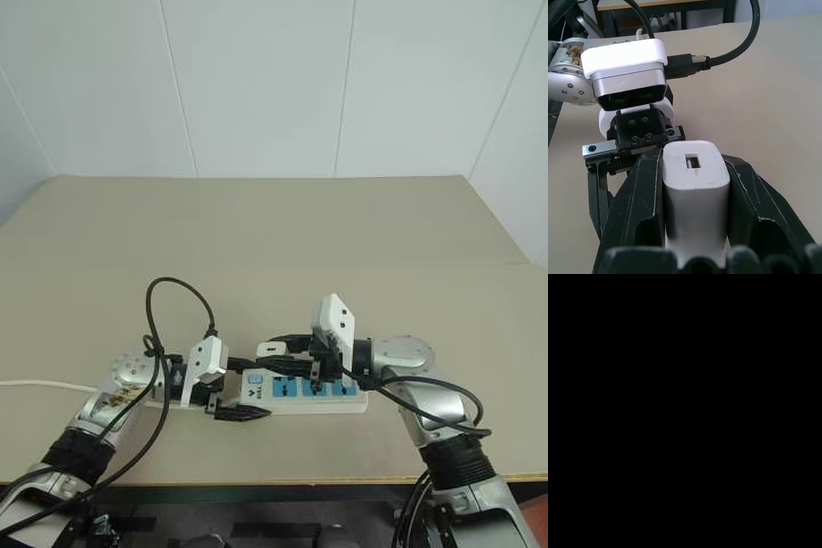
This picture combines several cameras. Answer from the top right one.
Prompt: Estimate the camera's range to point [655, 65]. Use millimetres. Reply in plain English.
Response: About 119 millimetres.

Prompt: The white charger located at [694, 194] is how far from the camera (millimetres)? Reply in plain English.
Response: Depth: 69 millimetres.

Prompt: I want to know how far point [740, 197] is from the camera. Use millimetres. Reply in plain English.
Response: Looks like 67 millimetres.

Prompt: Would you say point [764, 216] is behind point [630, 137], depth-wise, from the camera's view? Return a boolean.
Response: false

